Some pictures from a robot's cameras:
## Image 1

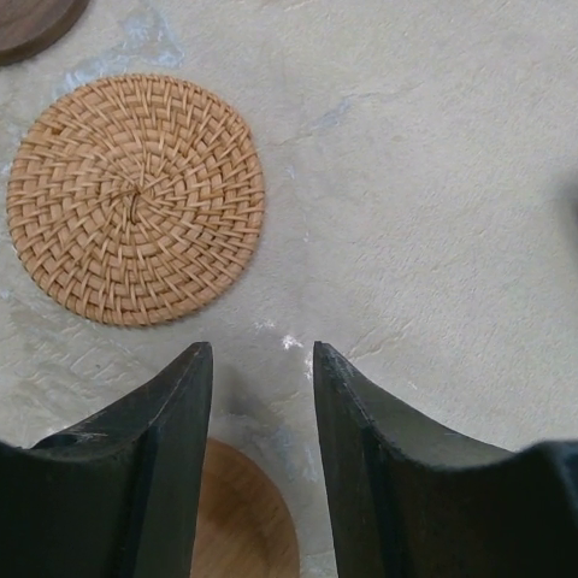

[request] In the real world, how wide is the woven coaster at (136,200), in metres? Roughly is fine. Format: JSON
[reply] {"value_m": 0.10}
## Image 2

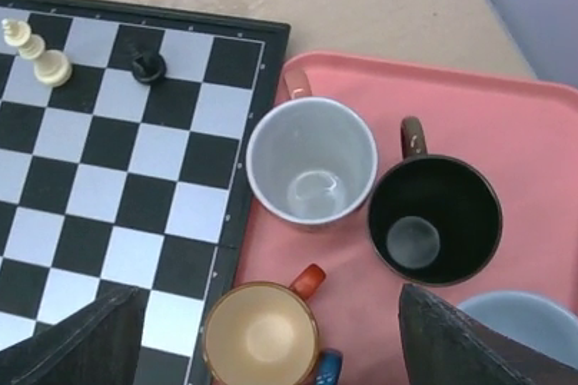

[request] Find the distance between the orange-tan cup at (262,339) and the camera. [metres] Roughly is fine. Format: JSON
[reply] {"value_m": 0.32}
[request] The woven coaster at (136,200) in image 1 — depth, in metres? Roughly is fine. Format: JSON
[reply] {"value_m": 0.18}
